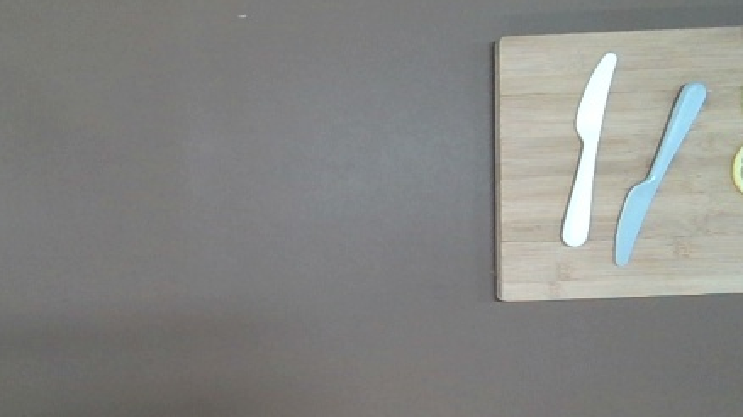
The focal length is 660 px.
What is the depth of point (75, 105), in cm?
60.5
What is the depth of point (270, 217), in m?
0.614
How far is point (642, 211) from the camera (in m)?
0.598
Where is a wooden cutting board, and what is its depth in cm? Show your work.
Pixel: (709, 239)
Edge pixels: (658, 30), (666, 293)
Apparent size = sqrt((666 - 658)^2 + (293 - 30)^2) = 263 px
True size: about 23.7 cm
Distance = focal length * true size / apparent size = 660 * 23.7 / 263 = 59.5 cm
